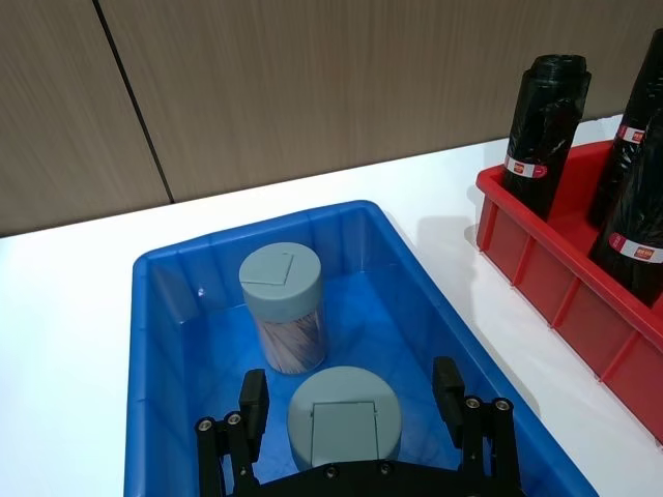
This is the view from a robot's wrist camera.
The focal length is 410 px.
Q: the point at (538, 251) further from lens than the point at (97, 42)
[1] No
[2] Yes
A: 1
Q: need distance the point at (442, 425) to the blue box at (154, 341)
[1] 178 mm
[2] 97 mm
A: 1
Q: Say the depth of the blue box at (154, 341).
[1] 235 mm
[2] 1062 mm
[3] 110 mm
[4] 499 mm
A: 1
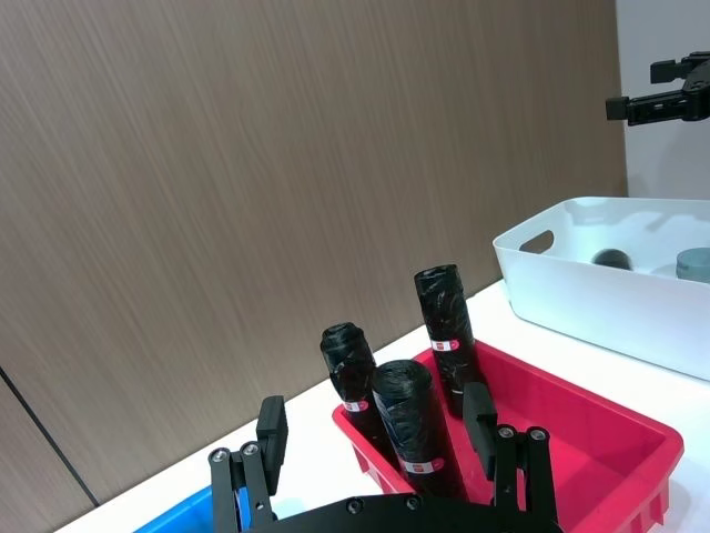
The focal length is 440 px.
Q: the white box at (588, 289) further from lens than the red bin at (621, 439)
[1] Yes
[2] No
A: 1
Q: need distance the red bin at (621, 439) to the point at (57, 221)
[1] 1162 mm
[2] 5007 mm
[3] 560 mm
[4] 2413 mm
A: 3
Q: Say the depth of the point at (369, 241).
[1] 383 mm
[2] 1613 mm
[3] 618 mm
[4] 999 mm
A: 3
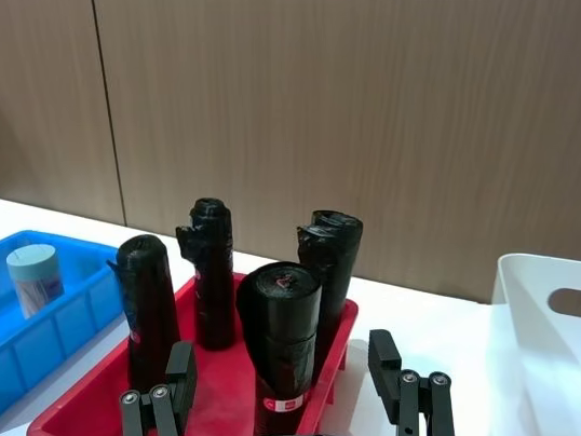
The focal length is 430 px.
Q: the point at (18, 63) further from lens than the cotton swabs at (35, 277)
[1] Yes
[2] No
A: 1
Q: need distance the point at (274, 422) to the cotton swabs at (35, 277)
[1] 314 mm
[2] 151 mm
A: 1
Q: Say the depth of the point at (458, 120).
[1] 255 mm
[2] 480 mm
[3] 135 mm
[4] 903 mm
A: 2
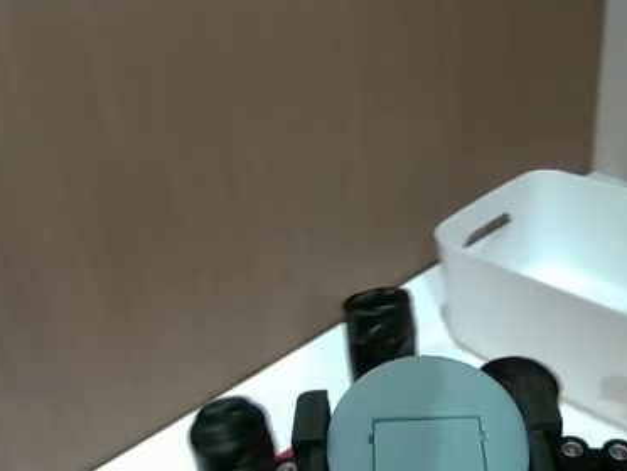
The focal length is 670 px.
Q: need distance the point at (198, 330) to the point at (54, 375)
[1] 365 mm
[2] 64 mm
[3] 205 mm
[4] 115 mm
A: 4
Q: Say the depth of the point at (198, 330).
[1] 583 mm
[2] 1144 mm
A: 1
